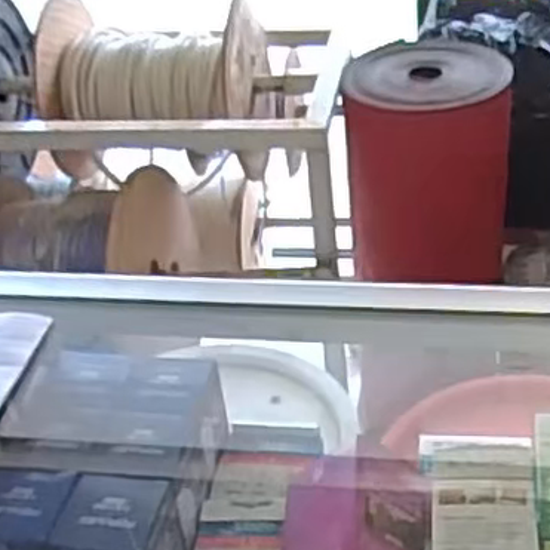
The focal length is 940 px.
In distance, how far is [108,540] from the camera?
48.6 cm

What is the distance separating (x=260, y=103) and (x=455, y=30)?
0.447 m

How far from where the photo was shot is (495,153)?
138.1 cm

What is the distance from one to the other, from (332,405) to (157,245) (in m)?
0.484

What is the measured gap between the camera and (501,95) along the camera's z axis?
4.408 ft

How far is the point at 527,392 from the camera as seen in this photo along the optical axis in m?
0.834

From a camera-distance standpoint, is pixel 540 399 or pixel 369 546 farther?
pixel 540 399

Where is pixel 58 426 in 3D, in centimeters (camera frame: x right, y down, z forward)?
(-12.8, 9.1, 56.3)

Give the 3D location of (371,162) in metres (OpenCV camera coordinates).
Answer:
(0.140, -0.162, 1.360)

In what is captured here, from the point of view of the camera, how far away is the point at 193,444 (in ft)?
1.821

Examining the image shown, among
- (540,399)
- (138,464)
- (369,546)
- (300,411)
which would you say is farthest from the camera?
(300,411)

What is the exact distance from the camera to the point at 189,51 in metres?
1.363

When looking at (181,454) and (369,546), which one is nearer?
(369,546)

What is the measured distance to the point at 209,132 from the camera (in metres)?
1.283

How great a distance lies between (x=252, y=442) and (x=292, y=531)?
113 millimetres

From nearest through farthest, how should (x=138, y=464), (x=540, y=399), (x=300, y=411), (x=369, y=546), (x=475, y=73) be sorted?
1. (x=369, y=546)
2. (x=138, y=464)
3. (x=540, y=399)
4. (x=300, y=411)
5. (x=475, y=73)

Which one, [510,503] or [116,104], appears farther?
[116,104]

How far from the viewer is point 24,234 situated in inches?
51.13

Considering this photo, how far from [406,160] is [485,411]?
58.1 centimetres

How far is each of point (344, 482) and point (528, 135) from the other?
1.205 metres

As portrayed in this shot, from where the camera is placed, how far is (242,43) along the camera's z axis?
132.0 cm

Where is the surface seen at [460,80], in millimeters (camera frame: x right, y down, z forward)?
(268, -278, 1353)

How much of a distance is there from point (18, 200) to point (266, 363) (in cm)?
50.1
